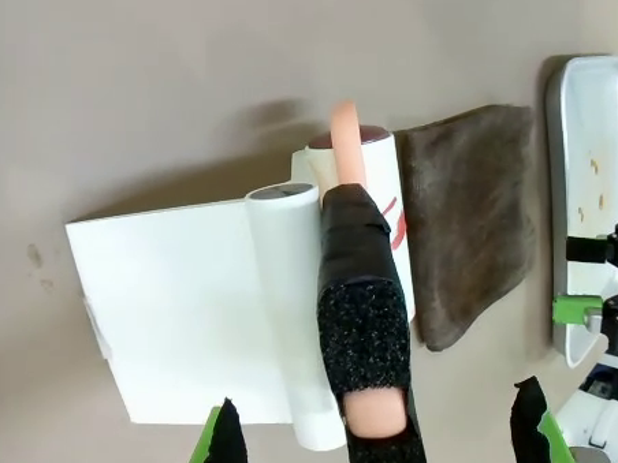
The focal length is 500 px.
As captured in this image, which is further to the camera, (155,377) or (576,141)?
(576,141)

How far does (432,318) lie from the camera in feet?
1.137

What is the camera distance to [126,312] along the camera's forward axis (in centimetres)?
20.3

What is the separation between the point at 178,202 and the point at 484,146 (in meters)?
0.241

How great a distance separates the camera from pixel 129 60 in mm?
204

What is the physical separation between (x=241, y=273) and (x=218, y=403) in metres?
0.066

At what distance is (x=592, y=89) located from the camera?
0.524 metres

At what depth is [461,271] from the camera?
367 mm

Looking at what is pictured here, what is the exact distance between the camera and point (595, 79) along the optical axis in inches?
20.70

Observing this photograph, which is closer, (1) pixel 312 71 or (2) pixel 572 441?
(1) pixel 312 71

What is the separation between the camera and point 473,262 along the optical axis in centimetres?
37.9

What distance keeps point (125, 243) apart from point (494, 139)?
0.955 feet

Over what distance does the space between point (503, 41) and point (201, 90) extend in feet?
0.941

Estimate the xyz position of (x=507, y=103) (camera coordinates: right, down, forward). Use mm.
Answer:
(171, -113, 399)

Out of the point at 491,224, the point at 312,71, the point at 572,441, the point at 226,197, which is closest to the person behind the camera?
the point at 226,197

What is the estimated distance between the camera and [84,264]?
0.655 ft

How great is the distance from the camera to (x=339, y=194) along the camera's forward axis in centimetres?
17.4

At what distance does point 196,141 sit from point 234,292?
82 millimetres

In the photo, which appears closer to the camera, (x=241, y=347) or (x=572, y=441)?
(x=241, y=347)

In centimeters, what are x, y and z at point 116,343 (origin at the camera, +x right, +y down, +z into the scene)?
(-8.7, 5.0, 20.9)

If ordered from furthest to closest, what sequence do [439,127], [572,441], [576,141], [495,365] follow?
[572,441] → [576,141] → [495,365] → [439,127]

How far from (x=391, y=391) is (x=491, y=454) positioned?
1.487 ft

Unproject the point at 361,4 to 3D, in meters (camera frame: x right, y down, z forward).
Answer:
(0.031, -0.140, 0.283)
